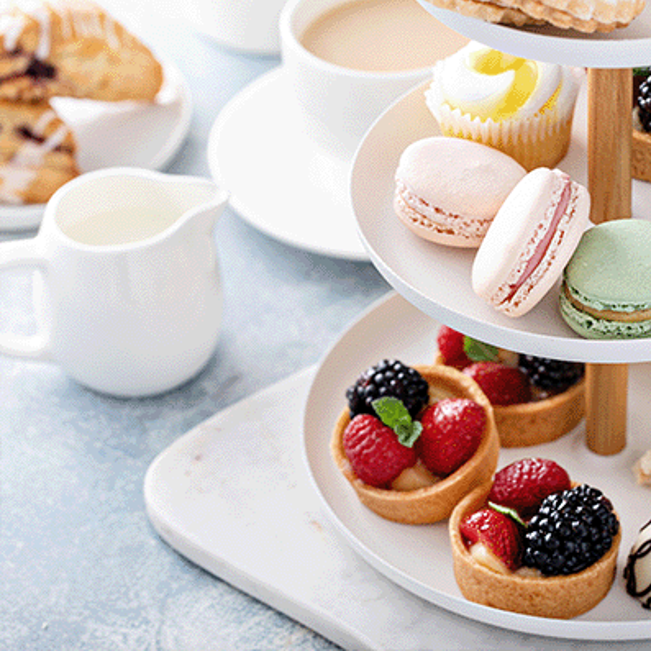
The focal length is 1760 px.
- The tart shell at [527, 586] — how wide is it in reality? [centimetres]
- 5.3 cm wide.
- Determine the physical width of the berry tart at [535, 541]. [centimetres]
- The berry tart at [535, 541]: about 5.6 cm.
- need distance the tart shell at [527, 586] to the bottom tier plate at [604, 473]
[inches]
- Approximately 3.3 in.
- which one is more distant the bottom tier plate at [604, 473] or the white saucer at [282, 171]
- The farther one is the white saucer.
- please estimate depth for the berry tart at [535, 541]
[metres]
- I'd estimate 0.574 m.
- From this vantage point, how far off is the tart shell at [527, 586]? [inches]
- It's about 22.7 in away.
